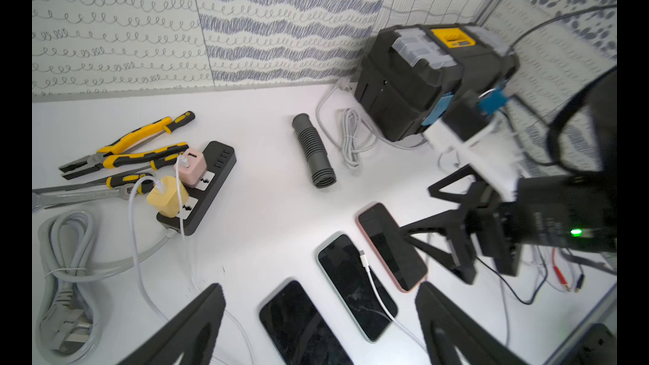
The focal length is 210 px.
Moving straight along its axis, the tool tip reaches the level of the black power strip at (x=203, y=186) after 9.3 inches.
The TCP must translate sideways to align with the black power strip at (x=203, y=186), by 7.7 inches left.
